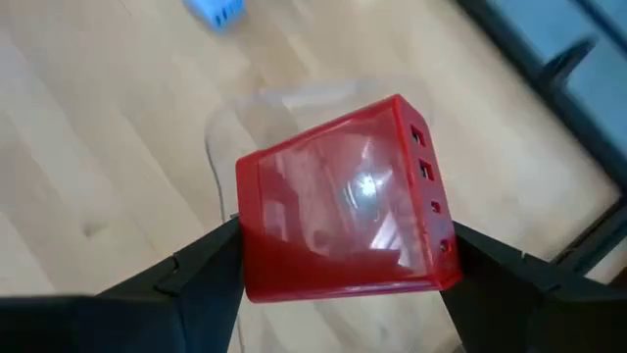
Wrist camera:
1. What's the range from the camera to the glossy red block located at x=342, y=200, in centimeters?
8.1
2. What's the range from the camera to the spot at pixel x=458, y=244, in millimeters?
85
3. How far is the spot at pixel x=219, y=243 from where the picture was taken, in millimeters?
82
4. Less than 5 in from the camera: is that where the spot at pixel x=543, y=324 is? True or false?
True.
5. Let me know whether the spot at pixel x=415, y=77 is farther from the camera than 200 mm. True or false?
True.
